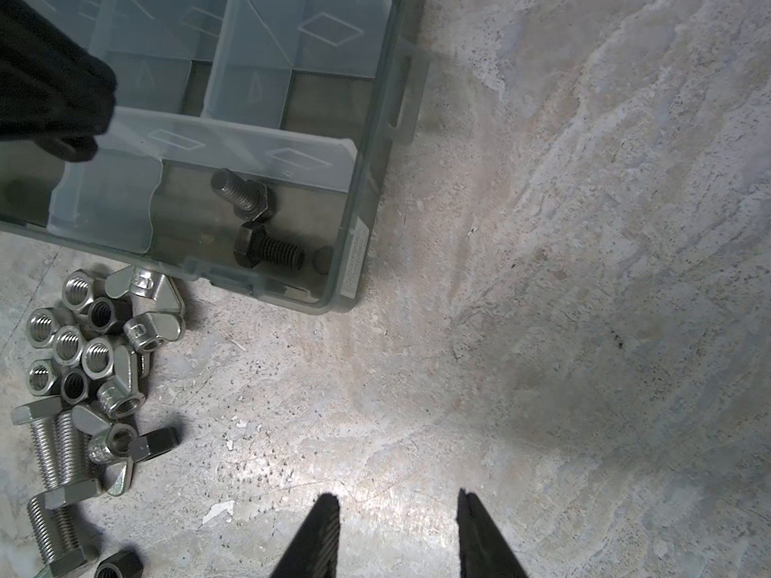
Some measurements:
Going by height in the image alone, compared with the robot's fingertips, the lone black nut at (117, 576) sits lower.
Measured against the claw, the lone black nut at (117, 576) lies left.
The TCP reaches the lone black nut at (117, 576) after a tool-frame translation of 0.153 m left, 0.126 m down and 0.054 m forward.
